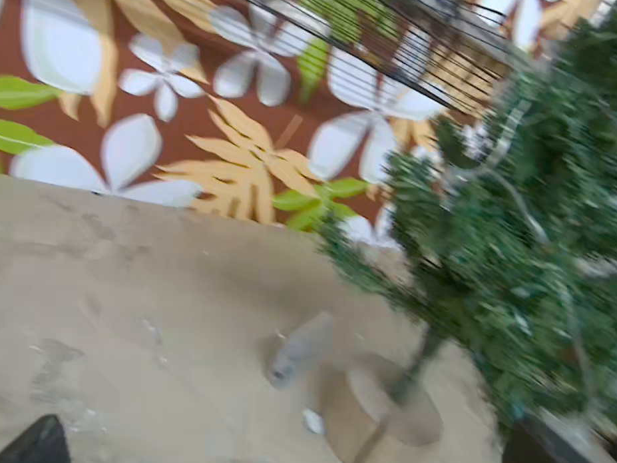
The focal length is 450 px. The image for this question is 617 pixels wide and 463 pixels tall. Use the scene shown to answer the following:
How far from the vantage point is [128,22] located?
47.2 cm

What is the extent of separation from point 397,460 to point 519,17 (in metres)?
0.693

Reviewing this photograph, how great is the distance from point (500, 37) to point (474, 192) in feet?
1.775

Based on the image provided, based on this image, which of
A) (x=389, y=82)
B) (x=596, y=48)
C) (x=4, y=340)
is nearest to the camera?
(x=596, y=48)

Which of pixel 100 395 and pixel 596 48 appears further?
pixel 100 395

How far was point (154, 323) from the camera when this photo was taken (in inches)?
16.27

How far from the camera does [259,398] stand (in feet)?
1.325

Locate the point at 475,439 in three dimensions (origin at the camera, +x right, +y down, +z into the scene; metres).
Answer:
(0.177, 0.205, 0.510)

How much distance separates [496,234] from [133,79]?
426 mm

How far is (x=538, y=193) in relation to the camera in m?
0.302

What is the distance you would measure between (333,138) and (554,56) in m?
0.417

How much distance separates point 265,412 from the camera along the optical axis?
0.394 meters

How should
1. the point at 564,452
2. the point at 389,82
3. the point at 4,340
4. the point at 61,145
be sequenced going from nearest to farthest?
1. the point at 564,452
2. the point at 4,340
3. the point at 61,145
4. the point at 389,82

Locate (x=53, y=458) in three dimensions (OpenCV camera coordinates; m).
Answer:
(-0.051, 0.042, 0.092)

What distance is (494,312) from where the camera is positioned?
0.286m

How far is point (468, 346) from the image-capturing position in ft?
1.134

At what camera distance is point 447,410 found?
527 mm

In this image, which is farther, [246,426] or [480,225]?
[246,426]

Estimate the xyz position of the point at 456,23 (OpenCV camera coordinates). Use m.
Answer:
(0.220, -0.292, 0.654)

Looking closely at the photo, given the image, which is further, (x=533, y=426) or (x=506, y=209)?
(x=506, y=209)

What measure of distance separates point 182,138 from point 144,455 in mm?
375

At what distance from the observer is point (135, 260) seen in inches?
18.70

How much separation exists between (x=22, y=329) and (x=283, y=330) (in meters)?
0.251
